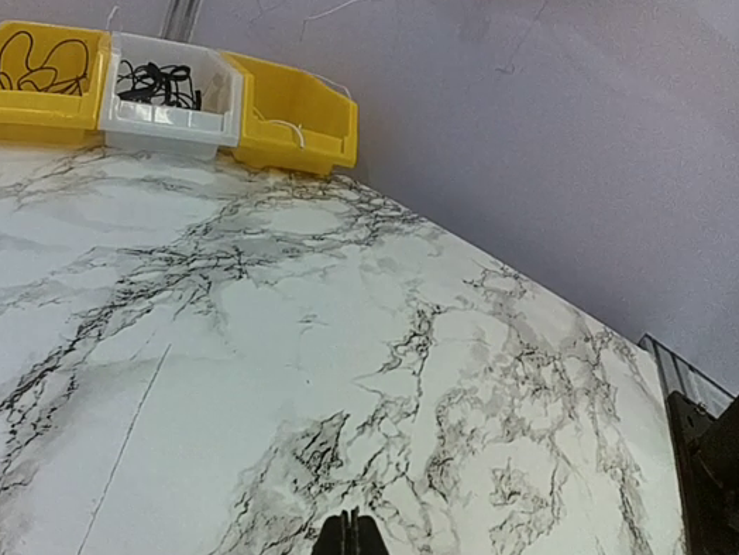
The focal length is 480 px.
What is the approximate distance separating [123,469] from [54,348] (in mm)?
67

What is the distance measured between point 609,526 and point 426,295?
19.8 centimetres

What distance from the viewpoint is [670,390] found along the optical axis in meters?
0.383

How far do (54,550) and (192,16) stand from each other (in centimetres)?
67.9

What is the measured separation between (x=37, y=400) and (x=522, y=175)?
1.541 ft

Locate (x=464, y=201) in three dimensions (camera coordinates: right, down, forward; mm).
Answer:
(106, -84, 517)

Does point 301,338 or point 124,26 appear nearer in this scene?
point 301,338

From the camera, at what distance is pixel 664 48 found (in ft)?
1.233

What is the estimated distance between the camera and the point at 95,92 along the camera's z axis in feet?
1.018

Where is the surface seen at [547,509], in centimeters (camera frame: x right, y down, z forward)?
(8.8, 11.1, 20.2)

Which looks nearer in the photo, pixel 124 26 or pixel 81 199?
pixel 81 199

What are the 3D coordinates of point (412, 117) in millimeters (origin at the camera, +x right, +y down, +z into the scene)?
(49, -179, 515)

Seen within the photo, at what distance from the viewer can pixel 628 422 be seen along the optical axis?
0.974 feet

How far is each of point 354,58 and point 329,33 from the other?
0.049m

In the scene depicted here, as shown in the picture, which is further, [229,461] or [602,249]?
[602,249]

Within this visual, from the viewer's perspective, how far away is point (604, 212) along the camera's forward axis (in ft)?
1.500

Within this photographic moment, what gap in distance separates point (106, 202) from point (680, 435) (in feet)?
1.488

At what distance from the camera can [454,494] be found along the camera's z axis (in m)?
0.192

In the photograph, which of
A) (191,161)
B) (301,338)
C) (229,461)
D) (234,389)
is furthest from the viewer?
(191,161)

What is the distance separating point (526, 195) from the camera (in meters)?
0.487

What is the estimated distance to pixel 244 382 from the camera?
0.666ft

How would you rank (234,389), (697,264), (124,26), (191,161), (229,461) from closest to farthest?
(229,461), (234,389), (191,161), (697,264), (124,26)

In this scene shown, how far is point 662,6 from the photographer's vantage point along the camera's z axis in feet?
1.187
